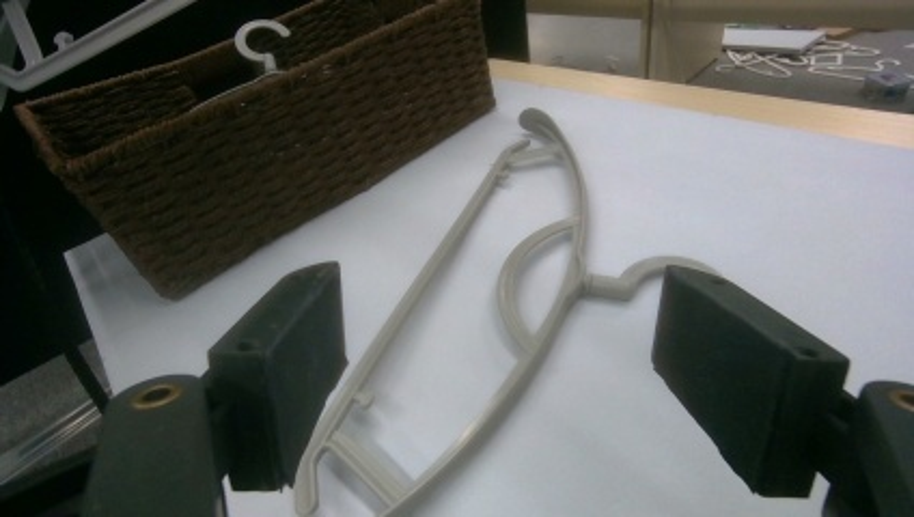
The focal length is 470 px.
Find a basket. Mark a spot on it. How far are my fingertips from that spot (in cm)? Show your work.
Where the fingertips would meet: at (493, 285), depth ≈ 11.2 cm
Basket: at (268, 138), depth ≈ 37.2 cm
Forward = object depth − fingertip depth = 37.2 − 11.2 = 26.0 cm
Right of the fingertips ≈ -15.8 cm
Down from the fingertips ≈ -10.2 cm
Distance = √(forward² + right² + down²) = √(26.0² + (-15.8)² + (-10.2)²) = 32.1 cm
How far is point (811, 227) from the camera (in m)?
0.30
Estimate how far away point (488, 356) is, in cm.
27.1
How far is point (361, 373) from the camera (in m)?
0.27
